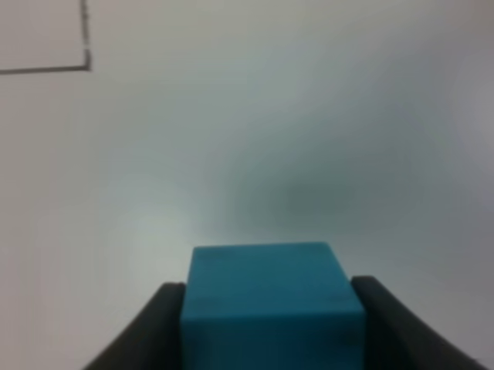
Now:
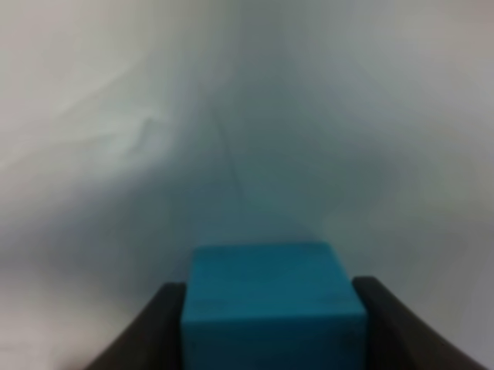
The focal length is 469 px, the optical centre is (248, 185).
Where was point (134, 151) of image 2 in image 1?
out of view
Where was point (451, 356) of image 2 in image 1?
on the gripper
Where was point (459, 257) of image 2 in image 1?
out of view
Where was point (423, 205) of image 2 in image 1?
out of view
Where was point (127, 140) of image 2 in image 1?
out of view
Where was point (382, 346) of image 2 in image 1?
on the gripper
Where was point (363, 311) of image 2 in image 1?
on the gripper
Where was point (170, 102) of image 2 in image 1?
out of view
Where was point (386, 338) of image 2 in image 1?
on the gripper
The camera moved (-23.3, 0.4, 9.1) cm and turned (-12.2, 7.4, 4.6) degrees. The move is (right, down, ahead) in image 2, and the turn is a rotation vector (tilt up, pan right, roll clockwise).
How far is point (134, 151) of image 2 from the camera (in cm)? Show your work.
Match in image 1: out of view, so can't triangulate
Depth ≈ 12.4 cm
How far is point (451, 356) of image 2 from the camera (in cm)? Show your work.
Match in image 1: it moves with the camera, so can't triangulate
Depth ≈ 9.8 cm
